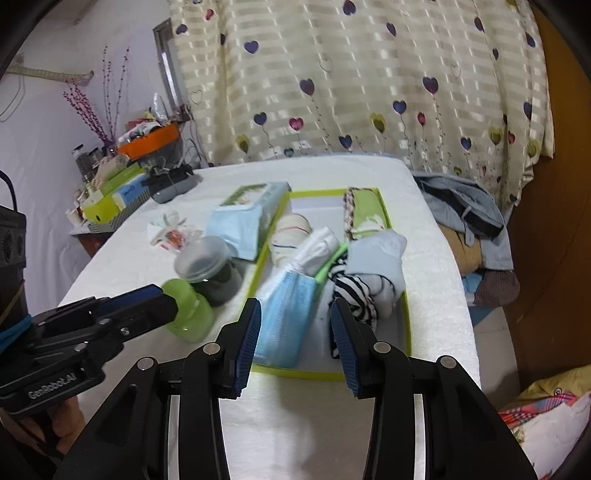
(1) the depth at the point at 391,69? In centimeters, please. Number only.
Solution: 48.6
(2) Depth to the point at 255,397, please. In centimeters, please. Number only.
Solution: 17.0
(3) Guess how far the point at 167,194 is from the lens. In centimeters, please. Number only.
Solution: 55.2
(4) Which is further off, the point at 339,323 or the point at 195,87?
Solution: point at 195,87
